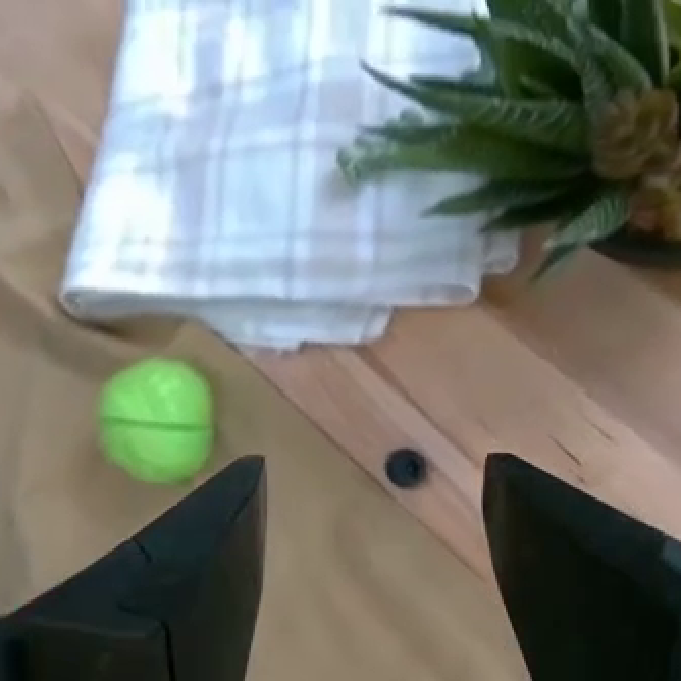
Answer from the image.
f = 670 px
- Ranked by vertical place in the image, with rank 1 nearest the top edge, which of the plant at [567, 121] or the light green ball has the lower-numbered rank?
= the plant
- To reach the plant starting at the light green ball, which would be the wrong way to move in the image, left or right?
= left
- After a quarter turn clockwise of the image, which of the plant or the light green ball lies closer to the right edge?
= the plant
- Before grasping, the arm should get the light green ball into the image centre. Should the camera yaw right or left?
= left
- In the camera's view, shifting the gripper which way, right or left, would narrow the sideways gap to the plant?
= right
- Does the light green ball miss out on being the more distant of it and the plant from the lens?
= no
